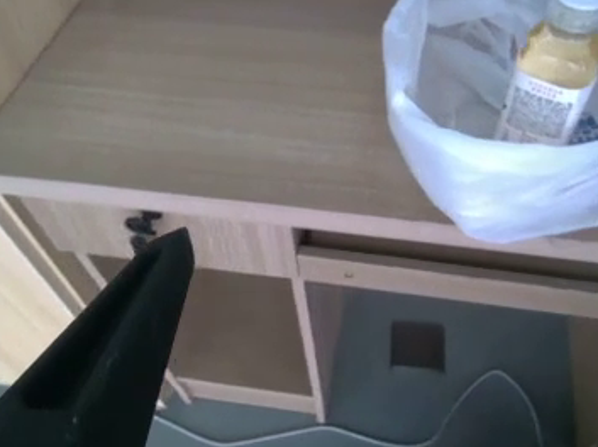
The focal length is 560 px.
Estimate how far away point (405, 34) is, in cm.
49.7
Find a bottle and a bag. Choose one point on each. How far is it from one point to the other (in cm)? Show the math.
Bottle: at (559, 61), depth ≈ 40.6 cm
Bag: at (517, 192), depth ≈ 41.8 cm
Gap across the image ≈ 9.7 cm
Depth gap = 41.8 − 40.6 = 1.2 cm
Straight-line distance = √(gap across the image² + depth gap²) = √(9.7² + 1.2²) = 9.8 cm
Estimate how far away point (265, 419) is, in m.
1.11
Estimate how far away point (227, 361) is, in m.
1.04
